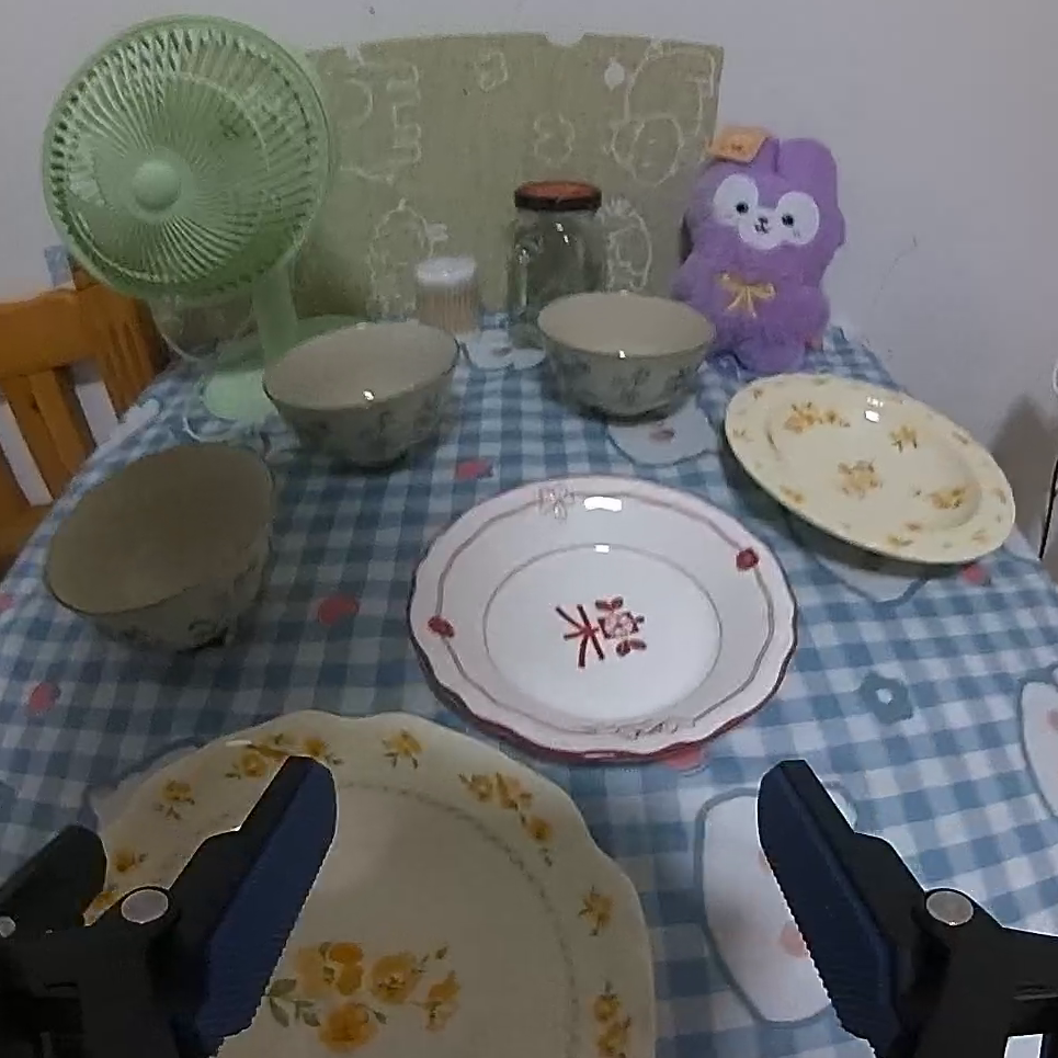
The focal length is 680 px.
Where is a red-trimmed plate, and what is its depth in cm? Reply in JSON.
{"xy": [595, 617], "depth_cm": 32.8}
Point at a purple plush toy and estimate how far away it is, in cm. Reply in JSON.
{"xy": [766, 222], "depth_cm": 46.9}
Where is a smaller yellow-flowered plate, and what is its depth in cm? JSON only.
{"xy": [857, 459], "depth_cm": 43.3}
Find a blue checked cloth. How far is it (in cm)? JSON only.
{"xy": [967, 727], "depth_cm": 28.1}
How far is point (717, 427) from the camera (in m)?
0.454
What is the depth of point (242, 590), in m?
0.287
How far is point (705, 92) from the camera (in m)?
0.462
